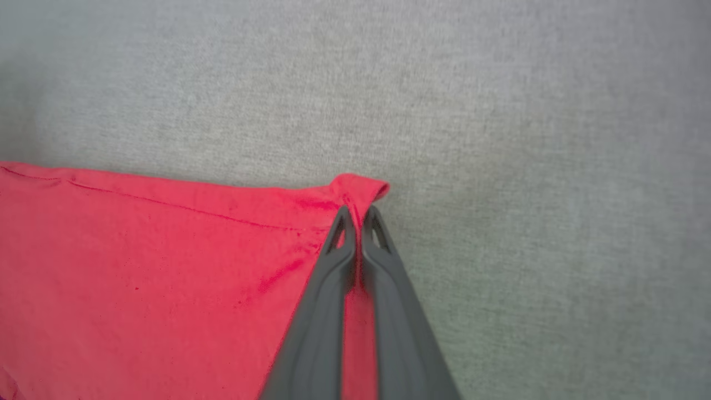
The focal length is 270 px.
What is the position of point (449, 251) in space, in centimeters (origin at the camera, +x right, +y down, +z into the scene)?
(4.4, 2.5, 12.5)

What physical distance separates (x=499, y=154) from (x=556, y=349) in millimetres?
89

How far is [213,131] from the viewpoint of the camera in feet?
0.532

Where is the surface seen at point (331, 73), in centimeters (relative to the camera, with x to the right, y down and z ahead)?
(-1.3, -7.1, 15.5)

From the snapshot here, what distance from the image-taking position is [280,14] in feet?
0.573

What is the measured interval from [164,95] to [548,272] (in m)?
0.242

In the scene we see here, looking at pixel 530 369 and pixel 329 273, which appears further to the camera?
pixel 530 369

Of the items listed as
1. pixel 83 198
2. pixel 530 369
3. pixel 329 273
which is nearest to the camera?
pixel 329 273

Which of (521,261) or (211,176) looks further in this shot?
(211,176)

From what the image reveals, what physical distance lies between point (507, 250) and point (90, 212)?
240 mm

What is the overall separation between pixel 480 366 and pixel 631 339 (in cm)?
6.4

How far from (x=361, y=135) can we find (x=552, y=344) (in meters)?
0.129

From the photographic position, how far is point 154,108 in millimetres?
176

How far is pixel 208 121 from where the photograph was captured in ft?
0.540

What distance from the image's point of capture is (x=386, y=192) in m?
0.127

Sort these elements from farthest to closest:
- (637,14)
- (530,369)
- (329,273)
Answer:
(637,14) > (530,369) > (329,273)

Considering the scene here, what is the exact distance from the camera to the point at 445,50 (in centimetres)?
14.6

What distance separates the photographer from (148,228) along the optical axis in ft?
0.507

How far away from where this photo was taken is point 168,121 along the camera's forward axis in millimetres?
171

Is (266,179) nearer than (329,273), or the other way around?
(329,273)

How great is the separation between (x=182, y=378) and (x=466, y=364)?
0.139 m

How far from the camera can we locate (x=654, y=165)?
0.116 metres

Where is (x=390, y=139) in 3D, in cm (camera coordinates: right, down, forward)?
(1.9, -3.0, 14.0)
